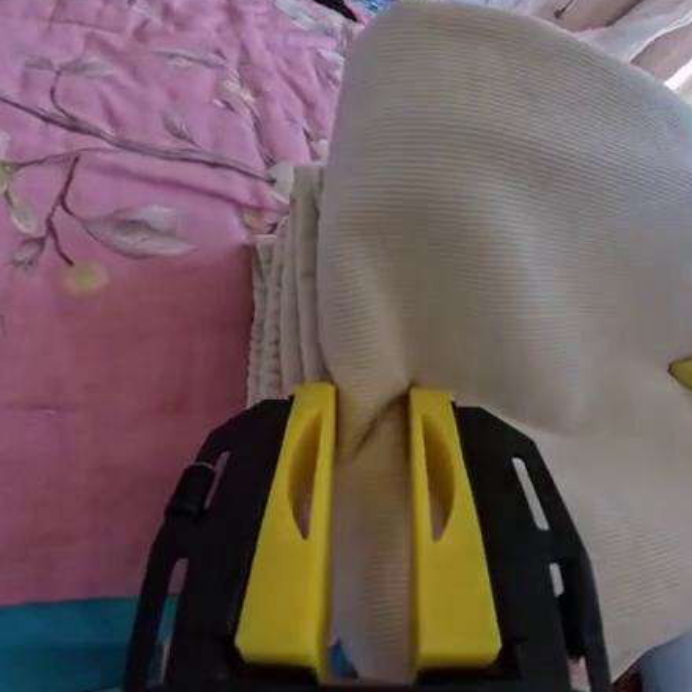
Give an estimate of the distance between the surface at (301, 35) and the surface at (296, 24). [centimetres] 2.7 centimetres or so.
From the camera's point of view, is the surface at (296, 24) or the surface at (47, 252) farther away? My answer is the surface at (296, 24).
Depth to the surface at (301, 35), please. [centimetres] Maybe 44.7 centimetres.
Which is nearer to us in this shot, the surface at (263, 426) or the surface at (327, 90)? The surface at (263, 426) is nearer.
